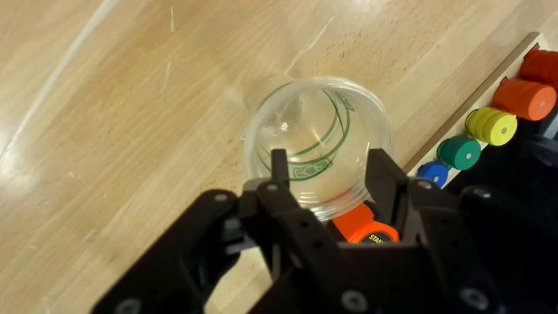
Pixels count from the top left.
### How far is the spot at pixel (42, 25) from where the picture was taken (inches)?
About 9.0 inches

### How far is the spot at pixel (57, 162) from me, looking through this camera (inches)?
About 10.4 inches

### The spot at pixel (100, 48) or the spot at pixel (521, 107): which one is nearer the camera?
The spot at pixel (100, 48)

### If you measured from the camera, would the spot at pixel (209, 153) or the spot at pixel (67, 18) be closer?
The spot at pixel (67, 18)

